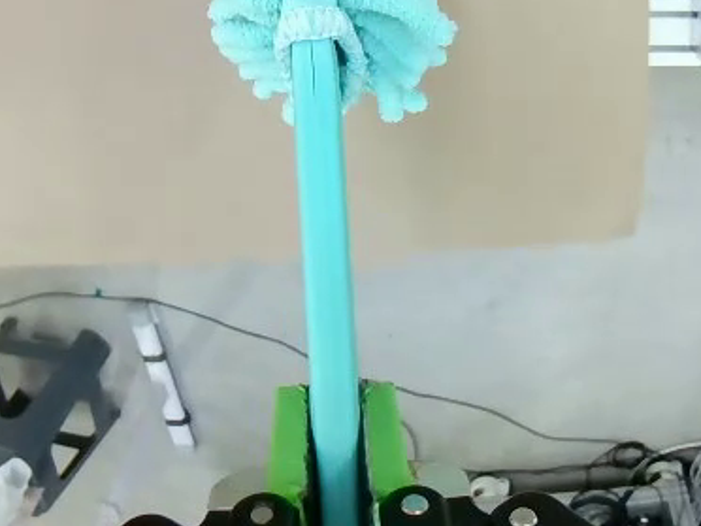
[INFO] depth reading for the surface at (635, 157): 42.3 centimetres
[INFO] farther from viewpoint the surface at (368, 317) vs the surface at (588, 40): the surface at (368, 317)
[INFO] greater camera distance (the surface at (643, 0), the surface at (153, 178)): the surface at (153, 178)
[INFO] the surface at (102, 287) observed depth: 162.7 centimetres
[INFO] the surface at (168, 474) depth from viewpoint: 197.8 centimetres
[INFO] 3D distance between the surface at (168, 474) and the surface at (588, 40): 190.6 centimetres
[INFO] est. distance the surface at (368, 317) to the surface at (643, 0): 126.1 centimetres
